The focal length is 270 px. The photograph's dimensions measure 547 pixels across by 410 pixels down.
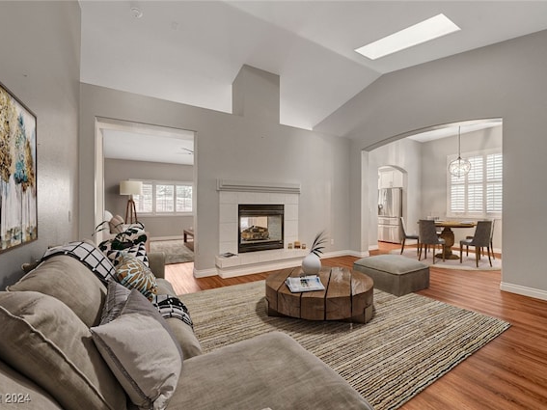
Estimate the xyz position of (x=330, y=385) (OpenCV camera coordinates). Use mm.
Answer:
(224, 702, 1055)

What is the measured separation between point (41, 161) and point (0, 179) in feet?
2.48

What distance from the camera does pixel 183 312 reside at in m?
1.80

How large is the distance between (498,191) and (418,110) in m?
3.60

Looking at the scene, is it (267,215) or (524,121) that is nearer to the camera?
(524,121)

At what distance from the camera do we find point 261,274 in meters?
4.51

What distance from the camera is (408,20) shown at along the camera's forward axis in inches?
134

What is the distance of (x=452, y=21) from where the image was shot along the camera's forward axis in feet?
10.9

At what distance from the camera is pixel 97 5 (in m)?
3.31

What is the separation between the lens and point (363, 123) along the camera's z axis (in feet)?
18.8

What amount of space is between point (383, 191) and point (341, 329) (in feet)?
21.8

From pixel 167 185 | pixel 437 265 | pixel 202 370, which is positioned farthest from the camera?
pixel 167 185

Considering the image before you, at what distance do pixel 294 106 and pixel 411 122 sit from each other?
233 cm

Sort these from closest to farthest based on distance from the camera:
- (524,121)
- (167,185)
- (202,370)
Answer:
(202,370) < (524,121) < (167,185)

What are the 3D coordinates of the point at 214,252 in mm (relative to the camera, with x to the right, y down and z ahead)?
(-956, 779, 4549)

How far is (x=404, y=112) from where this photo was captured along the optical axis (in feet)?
16.0

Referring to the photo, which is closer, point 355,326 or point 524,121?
point 355,326

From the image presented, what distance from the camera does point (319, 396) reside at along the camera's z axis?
1.01 metres

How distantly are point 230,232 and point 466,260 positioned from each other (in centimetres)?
475

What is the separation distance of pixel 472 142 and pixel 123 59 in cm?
792

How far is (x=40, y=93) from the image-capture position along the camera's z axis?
6.57 feet

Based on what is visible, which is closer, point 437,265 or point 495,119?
point 495,119

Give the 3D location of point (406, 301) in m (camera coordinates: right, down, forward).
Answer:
(1.54, 1.11, 3.09)
